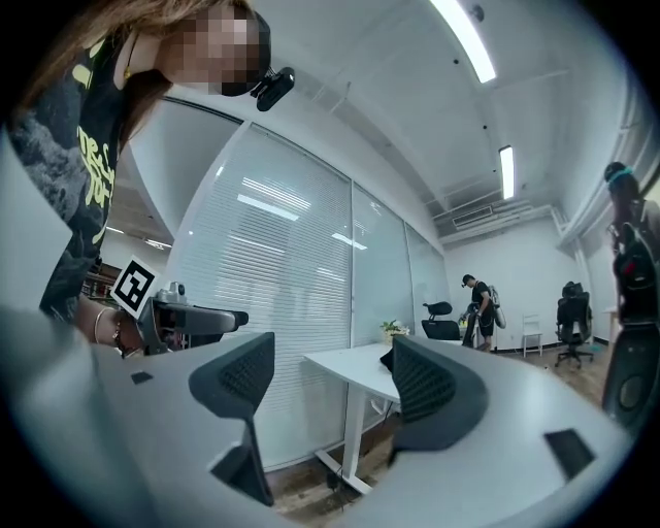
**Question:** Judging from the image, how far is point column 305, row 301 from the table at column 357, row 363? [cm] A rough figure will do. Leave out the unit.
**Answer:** 46

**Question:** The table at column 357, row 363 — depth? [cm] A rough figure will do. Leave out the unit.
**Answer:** 70

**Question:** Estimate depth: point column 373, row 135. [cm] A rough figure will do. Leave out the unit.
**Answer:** 201

